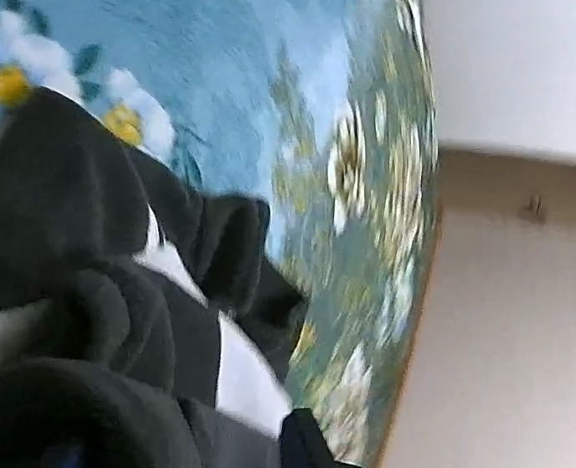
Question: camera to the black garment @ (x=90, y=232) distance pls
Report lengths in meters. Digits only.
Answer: 0.199

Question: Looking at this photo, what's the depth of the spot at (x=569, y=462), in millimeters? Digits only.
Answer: 1573

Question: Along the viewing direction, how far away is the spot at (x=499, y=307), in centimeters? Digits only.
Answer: 204.4

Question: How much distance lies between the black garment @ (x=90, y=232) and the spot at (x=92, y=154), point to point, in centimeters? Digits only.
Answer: 3.5

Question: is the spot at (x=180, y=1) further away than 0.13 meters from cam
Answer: Yes

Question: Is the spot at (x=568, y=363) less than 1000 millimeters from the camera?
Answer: No

